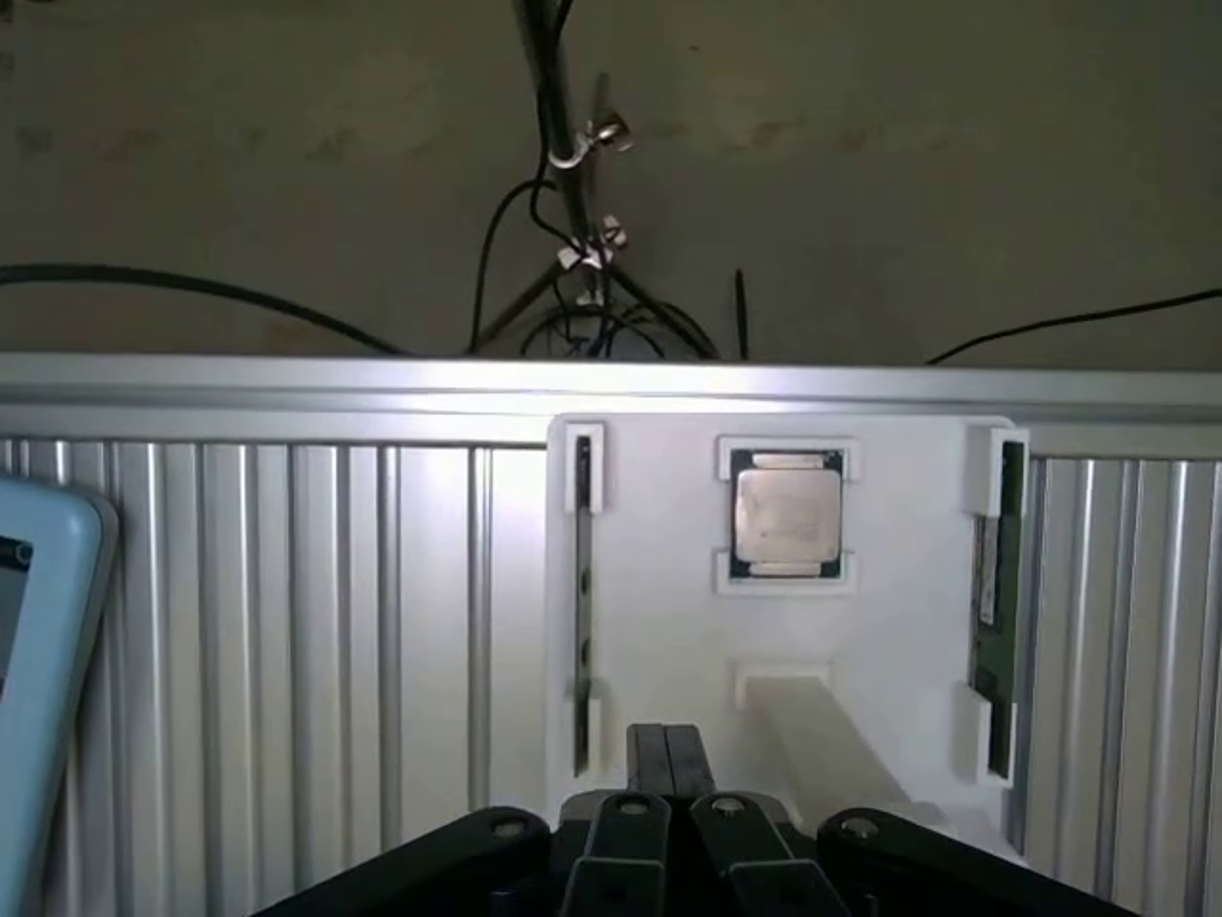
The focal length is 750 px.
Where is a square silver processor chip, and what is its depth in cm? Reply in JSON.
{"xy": [787, 491], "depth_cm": 30.1}
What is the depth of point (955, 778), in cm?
32.1
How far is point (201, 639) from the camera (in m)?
0.326
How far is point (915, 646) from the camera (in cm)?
31.8
